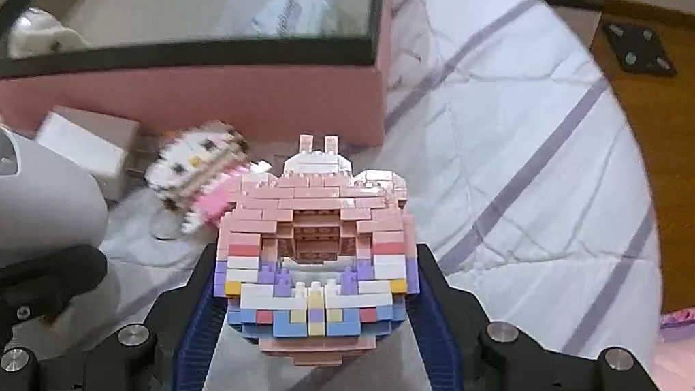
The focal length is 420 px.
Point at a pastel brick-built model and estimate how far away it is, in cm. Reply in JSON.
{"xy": [316, 247], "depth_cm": 10.4}
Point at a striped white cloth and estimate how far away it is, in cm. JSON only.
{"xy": [509, 136], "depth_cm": 17.5}
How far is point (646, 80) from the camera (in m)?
1.046
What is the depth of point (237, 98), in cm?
17.4
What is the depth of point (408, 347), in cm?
13.0
